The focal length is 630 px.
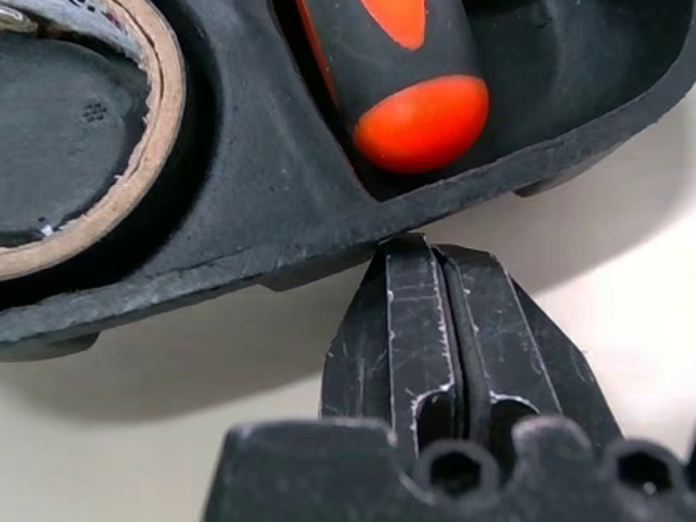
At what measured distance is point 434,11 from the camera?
97 millimetres

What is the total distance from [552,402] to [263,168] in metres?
0.053

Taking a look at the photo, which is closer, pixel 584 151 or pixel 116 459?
pixel 584 151

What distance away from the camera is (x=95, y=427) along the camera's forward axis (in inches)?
4.26

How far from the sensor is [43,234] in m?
0.090

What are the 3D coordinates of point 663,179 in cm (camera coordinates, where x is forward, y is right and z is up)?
(11.8, 6.2, 1.6)

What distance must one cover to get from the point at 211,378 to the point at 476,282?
2.03 inches

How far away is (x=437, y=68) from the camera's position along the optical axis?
94mm

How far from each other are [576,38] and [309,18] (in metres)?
0.056

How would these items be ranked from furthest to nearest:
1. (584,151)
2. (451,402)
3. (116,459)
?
(116,459) → (584,151) → (451,402)

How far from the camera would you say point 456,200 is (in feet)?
0.272

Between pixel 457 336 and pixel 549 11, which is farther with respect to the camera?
pixel 549 11

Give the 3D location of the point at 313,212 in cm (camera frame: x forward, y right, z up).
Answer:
(9.0, -0.5, 0.7)

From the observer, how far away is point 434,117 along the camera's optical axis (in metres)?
0.094

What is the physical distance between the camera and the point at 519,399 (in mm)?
62

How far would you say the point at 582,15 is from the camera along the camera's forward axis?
119mm

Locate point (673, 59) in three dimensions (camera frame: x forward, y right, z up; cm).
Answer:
(9.3, 5.1, 3.2)

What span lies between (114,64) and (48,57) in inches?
0.45

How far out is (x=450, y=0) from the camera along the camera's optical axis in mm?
99

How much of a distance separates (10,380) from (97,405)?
0.016m

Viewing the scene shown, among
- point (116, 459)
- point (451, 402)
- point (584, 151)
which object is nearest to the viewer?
point (451, 402)

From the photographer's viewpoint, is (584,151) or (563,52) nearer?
(584,151)

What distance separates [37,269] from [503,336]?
60 mm
